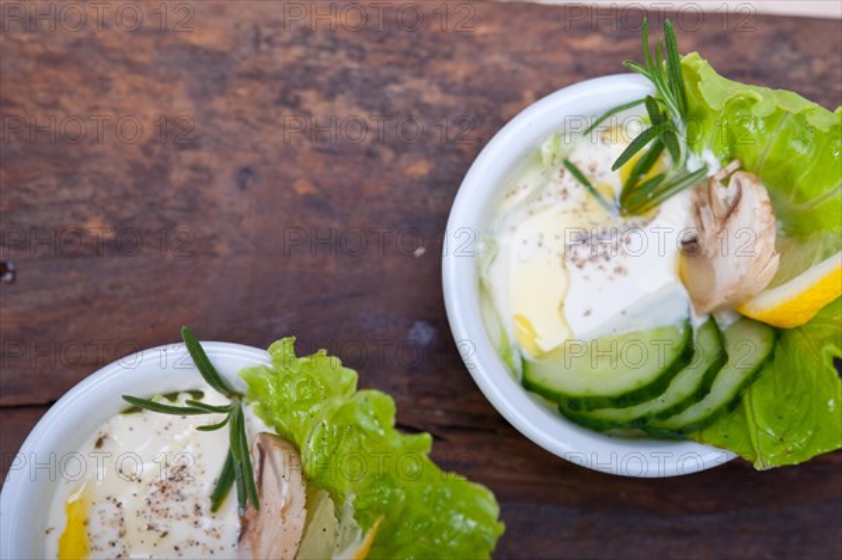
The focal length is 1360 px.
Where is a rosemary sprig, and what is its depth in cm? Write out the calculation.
Location: (657, 129)
Endpoints: (649, 211), (665, 20)
Apparent size = √((665 - 649)² + (211 - 20)²) = 192 px
Actual size ≈ 4.5 cm
Distance from the camera = focal length × actual size / apparent size = 1360 × 4.5 / 192 = 31.9 cm
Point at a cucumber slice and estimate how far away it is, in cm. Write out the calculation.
Location: (611, 368)
Endpoints: (525, 386), (692, 350)
Apparent size = √((692 - 525)² + (386 - 350)²) = 171 px
Actual size ≈ 4.0 cm
Distance from the camera = focal length × actual size / apparent size = 1360 × 4.0 / 171 = 31.8 cm
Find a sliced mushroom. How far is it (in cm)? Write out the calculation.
Location: (730, 242)
Endpoints: (716, 310), (738, 160)
Apparent size = √((738 - 716)² + (310 - 160)²) = 152 px
Actual size ≈ 3.5 cm
Distance from the camera = focal length × actual size / apparent size = 1360 × 3.5 / 152 = 31.3 cm
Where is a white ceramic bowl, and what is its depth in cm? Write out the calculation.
Location: (468, 291)
Endpoints: (507, 125), (583, 465)
Apparent size = √((583 - 507)² + (465 - 125)²) = 348 px
Actual size ≈ 8.2 cm
Distance from the camera = focal length × actual size / apparent size = 1360 × 8.2 / 348 = 32.0 cm
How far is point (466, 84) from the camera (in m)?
0.356
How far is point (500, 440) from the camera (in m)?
0.351
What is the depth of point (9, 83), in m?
0.352
